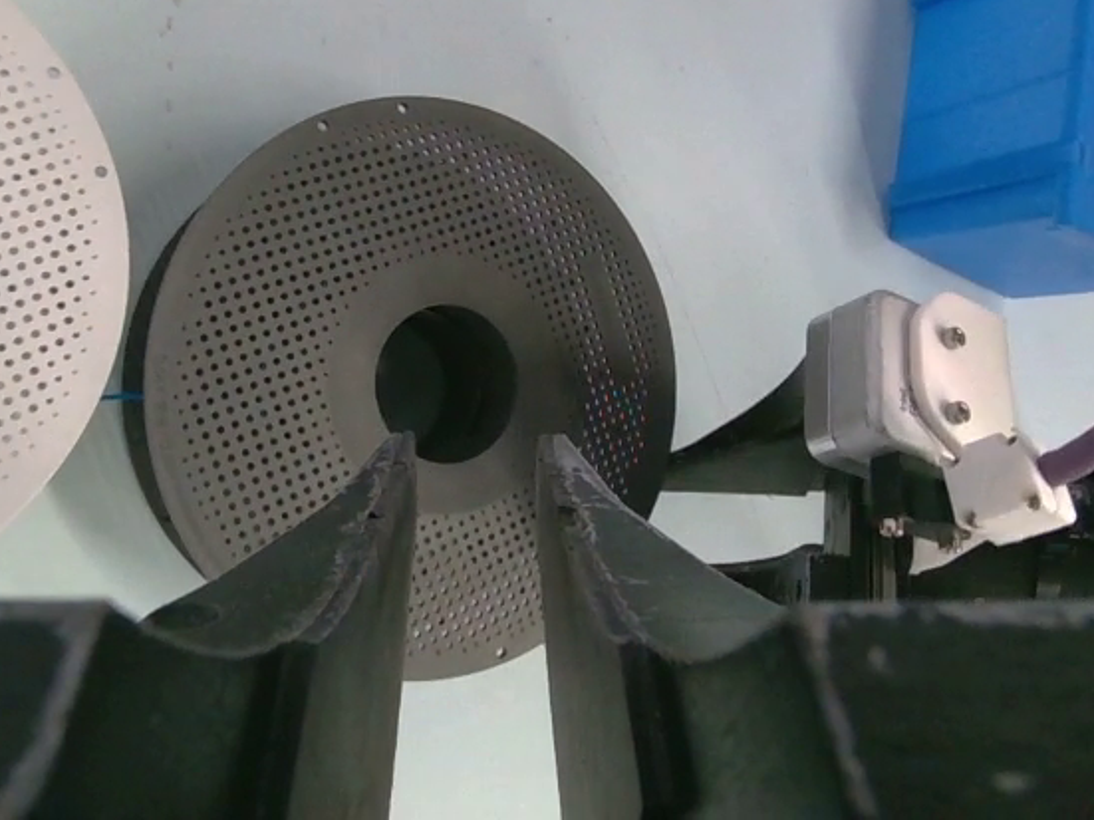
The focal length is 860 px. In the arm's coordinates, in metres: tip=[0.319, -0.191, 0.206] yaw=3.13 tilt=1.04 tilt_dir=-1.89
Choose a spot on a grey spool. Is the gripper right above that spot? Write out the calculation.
Grey spool: at (406, 282)
Where the gripper would land: (284, 443)
Error right in the image ≈ 0.040 m
Error up in the image ≈ 0.053 m
Image right, in the arm's axes = (cos(yaw), sin(yaw)) = (cos(3.13), sin(3.13)) = (-1.000, 0.012)
Image up, in the arm's axes = (-sin(yaw), cos(yaw)) = (-0.012, -1.000)
Move = error right × image right + error up × image up = 0.040 × (-1.000, 0.012) + 0.053 × (-0.012, -1.000) = (-0.041, -0.053) m
Goal = tip + move = (0.319, -0.191) + (-0.041, -0.053) = (0.278, -0.244) m
Length of the move = √((-0.041)² + (-0.053)²) = 0.067 m
Lined up (within 0.02 m)? 0.067 ≥ 0.02, so no
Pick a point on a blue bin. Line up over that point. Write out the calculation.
Blue bin: at (1059, 183)
Where the gripper would land: (284, 443)
Error right in the image ≈ 0.370 m
Error up in the image ≈ 0.122 m
Image right, in the arm's axes = (cos(yaw), sin(yaw)) = (cos(3.13), sin(3.13)) = (-1.000, 0.012)
Image up, in the arm's axes = (-sin(yaw), cos(yaw)) = (-0.012, -1.000)
Move = error right × image right + error up × image up = 0.370 × (-1.000, 0.012) + 0.122 × (-0.012, -1.000) = (-0.371, -0.118) m
Goal = tip + move = (0.319, -0.191) + (-0.371, -0.118) = (-0.052, -0.309) m
Length of the move = √((-0.371)² + (-0.118)²) = 0.389 m
Lined up already (within 0.02 m)? 0.389 ≥ 0.02, so no
